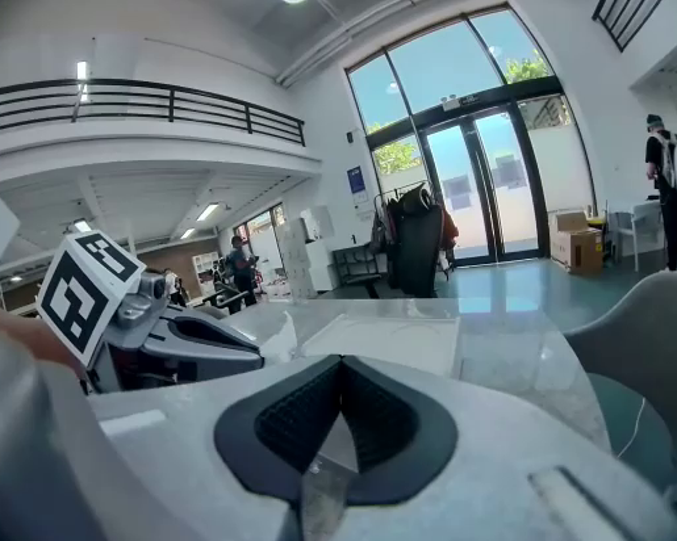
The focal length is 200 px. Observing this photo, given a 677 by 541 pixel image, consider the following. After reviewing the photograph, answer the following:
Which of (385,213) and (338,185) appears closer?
(385,213)

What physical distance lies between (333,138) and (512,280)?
152.71 inches

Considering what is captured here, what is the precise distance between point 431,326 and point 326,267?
344.5cm

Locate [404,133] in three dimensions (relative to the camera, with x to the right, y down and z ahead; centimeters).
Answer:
(114.0, -240.4, 291.5)

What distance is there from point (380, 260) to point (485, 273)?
67.80 inches

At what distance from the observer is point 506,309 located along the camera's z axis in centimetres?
39.1

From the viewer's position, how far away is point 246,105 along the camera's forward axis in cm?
269.8

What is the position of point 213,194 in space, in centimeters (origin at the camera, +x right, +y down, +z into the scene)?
(-276.9, -163.5, 380.9)

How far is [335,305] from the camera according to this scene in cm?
75.8

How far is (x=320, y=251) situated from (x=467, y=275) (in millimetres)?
2591

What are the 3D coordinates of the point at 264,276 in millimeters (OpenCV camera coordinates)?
(-2240, 190, 5861)

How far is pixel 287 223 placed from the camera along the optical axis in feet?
13.751

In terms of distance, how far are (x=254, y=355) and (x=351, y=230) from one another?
12.127 feet

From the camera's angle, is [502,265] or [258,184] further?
[258,184]

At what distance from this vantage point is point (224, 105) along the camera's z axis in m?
2.406

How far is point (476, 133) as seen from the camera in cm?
230.8

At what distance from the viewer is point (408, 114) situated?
2.773m

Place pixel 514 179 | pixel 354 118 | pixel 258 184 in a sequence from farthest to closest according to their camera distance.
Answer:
1. pixel 258 184
2. pixel 354 118
3. pixel 514 179

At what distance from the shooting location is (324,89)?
3249 millimetres

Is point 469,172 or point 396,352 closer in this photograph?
point 396,352

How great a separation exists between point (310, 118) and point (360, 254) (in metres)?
3.140

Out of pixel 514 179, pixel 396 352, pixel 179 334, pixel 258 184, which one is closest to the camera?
pixel 179 334

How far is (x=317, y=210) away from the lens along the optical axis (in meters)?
3.876
